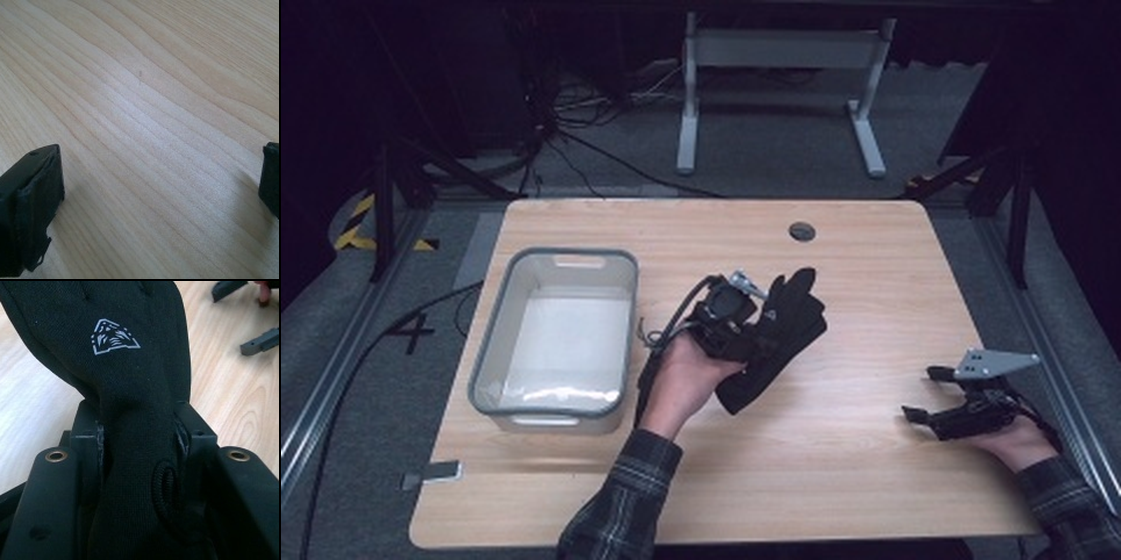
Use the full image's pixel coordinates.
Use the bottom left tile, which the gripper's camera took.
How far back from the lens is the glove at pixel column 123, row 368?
9.1 centimetres
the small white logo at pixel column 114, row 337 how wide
1.5 centimetres
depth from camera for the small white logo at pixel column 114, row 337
9.4 centimetres
